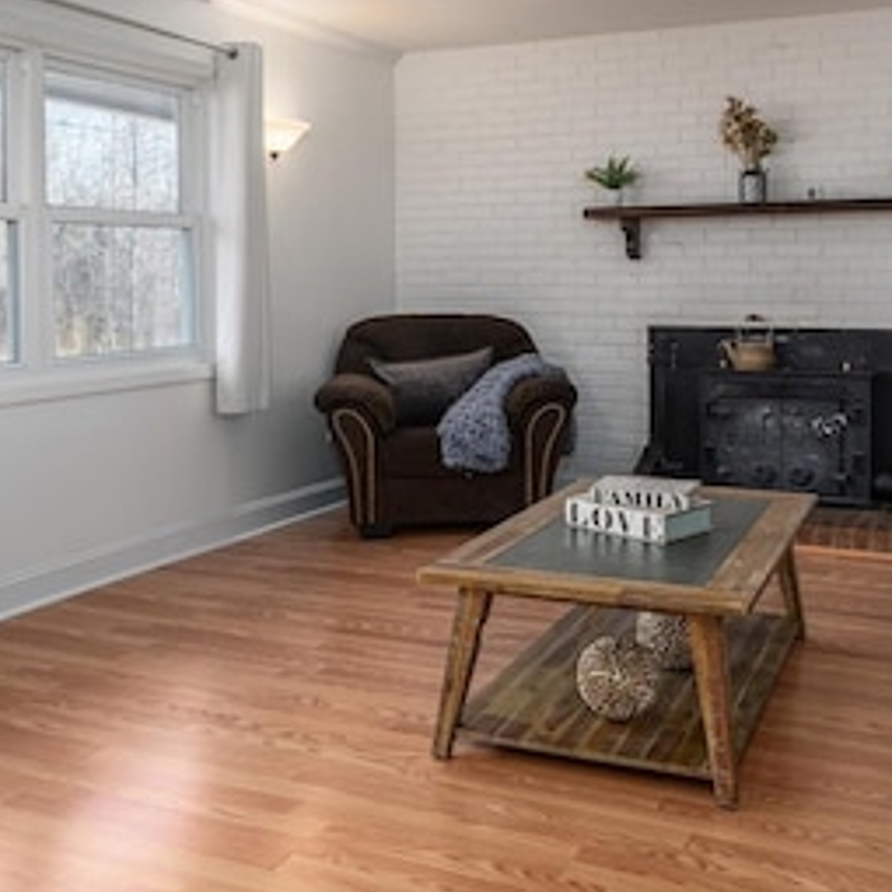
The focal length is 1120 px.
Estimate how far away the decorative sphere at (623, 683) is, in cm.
277.9
